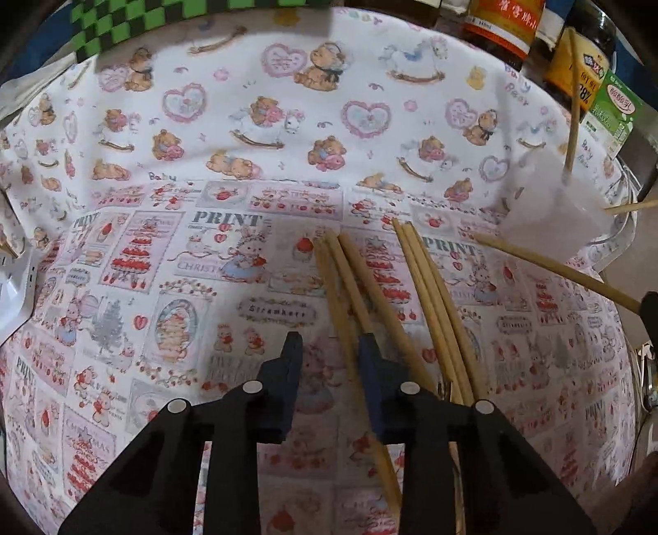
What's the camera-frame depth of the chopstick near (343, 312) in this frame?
144 mm
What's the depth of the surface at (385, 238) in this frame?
181 mm
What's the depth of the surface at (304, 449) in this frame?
101 mm
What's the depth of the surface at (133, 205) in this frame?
170 mm
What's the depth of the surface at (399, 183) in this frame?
208 mm
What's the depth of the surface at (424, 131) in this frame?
163 mm
